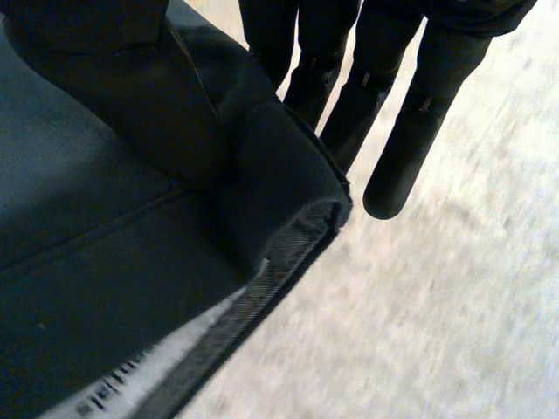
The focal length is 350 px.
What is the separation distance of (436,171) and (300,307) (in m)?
0.316

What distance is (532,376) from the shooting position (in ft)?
1.614

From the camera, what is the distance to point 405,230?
1.832ft

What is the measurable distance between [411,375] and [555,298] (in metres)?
0.240

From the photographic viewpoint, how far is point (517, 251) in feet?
1.715

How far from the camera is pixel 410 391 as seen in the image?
1.695 ft

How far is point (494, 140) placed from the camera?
55.6 centimetres

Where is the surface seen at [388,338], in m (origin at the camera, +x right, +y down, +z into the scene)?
(0.175, 0.206, 0.535)

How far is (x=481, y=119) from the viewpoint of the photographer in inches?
22.26

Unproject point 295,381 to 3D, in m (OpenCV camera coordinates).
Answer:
(0.031, 0.279, 0.548)

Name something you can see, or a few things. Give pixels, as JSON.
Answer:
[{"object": "dark garment", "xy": [86, 254]}, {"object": "white label", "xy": [131, 384]}]

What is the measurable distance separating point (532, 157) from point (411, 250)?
0.789 ft

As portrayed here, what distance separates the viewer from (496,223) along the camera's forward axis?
53.5 cm

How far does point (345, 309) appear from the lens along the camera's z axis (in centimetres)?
55.4

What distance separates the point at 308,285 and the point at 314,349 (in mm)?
101
